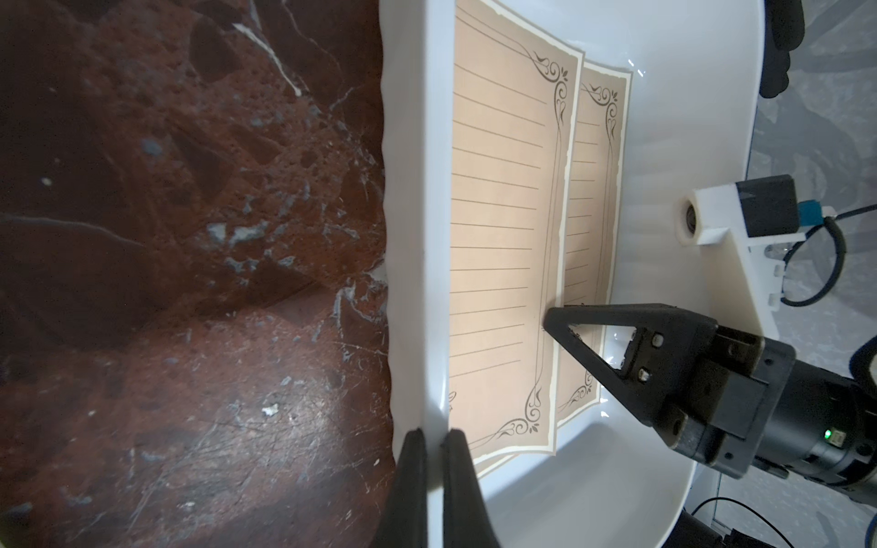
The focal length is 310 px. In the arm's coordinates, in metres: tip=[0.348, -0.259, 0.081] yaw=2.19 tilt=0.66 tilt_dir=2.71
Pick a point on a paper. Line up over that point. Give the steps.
Paper: at (516, 71)
Where the gripper would land: (359, 362)
Gap right in the image ≈ 0.091 m
Gap up in the image ≈ 0.141 m
Image right, in the arm's axes = (cos(yaw), sin(yaw)) = (cos(2.19), sin(2.19)) = (-0.580, 0.814)
Image up, in the arm's axes = (-sin(yaw), cos(yaw)) = (-0.814, -0.580)
Move = gap right * image right + gap up * image up = 0.091 * (-0.580, 0.814) + 0.141 * (-0.814, -0.580) = (-0.168, -0.008) m
New position = tip + move = (0.348, -0.259) + (-0.168, -0.008) = (0.180, -0.267) m
Distance to move = sqrt((-0.168)^2 + (-0.008)^2) = 0.168 m
Lined up to begin with (within 0.02 m)? 0.168 >= 0.02, so no
